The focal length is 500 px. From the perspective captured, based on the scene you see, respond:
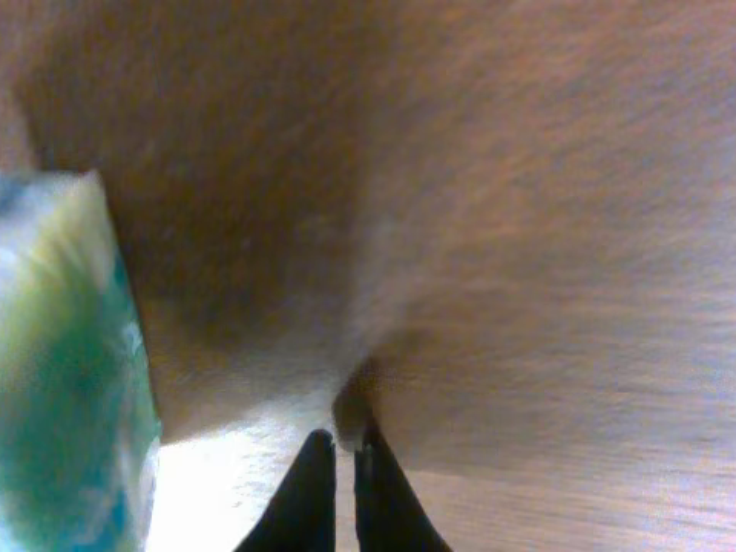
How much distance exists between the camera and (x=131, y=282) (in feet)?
0.317

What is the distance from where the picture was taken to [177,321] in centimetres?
9.9

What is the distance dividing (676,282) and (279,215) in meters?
0.058

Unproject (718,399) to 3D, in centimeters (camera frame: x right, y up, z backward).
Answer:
(5.1, -1.8, -7.5)

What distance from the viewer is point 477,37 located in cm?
6.0

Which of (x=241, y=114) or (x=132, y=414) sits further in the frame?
(x=132, y=414)

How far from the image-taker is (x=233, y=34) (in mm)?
67

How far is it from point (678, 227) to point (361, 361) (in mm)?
53

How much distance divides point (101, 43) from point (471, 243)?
0.063 m

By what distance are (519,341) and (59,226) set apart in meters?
0.075

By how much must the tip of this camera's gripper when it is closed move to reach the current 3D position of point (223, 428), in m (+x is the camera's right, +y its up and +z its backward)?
(-0.028, 0.000, -0.017)

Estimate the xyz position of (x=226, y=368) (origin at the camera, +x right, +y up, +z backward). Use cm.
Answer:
(-2.9, -1.9, -10.2)

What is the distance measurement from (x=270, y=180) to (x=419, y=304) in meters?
0.031

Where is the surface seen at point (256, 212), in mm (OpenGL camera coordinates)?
(-18, 10, -81)

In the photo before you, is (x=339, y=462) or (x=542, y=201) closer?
(x=542, y=201)

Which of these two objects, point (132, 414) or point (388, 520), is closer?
point (388, 520)

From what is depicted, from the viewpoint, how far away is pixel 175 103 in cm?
7.5

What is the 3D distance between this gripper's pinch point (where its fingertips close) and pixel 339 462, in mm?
12

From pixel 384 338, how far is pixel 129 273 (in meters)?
0.052

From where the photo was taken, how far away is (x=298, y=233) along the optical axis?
0.080m

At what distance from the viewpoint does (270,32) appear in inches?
2.59

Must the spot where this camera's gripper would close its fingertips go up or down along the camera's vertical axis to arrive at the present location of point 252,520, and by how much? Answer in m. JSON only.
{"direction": "down", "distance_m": 0.029}

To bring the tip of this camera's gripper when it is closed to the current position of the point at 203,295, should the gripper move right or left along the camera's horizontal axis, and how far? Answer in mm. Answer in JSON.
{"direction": "left", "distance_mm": 26}

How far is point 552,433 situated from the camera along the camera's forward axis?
0.086 m

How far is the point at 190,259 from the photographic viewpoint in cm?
8.9
